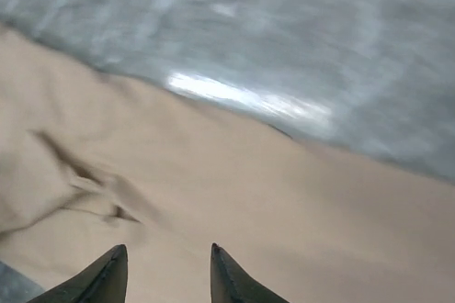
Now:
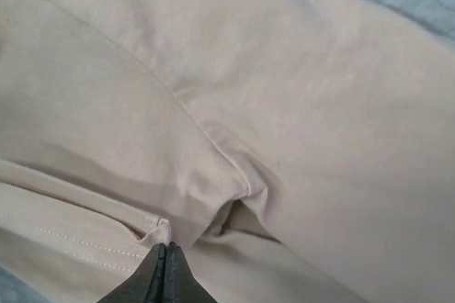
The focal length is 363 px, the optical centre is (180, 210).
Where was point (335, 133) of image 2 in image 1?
[163, 156]
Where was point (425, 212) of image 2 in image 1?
[212, 194]
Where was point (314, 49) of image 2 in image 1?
[146, 111]
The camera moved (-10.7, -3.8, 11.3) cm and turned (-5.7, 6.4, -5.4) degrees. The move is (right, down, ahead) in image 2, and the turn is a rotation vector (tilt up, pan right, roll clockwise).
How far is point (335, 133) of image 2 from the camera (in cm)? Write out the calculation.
Match in image 1: (163, 156)
Lens distortion: small
Without the rotation = (163, 156) rotated by (5.7, -6.4, 5.4) degrees = (128, 114)
Parallax in x = 128 - 335 = -207 px
Pixels from centre = 128 - 180 = -52 px
Depth = (focal length * move right - pixels from centre * move ahead) / parallax = (363 * (-10.7) - (-52) * 11.3) / (-207) = (-3884.1 - (-587.6)) / (-207) = -3296.5 / (-207) = 15.9 cm
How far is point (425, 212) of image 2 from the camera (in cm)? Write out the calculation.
Match in image 1: (212, 194)
Lens distortion: small
Without the rotation = (212, 194) rotated by (5.7, -6.4, 5.4) degrees = (175, 159)
Parallax in x = 175 - 425 = -250 px
Pixels from centre = 175 - 180 = -5 px
Depth = (focal length * move right - pixels from centre * move ahead) / parallax = (363 * (-10.7) - (-5) * 11.3) / (-250) = (-3884.1 - (-56.5)) / (-250) = -3827.6 / (-250) = 15.3 cm
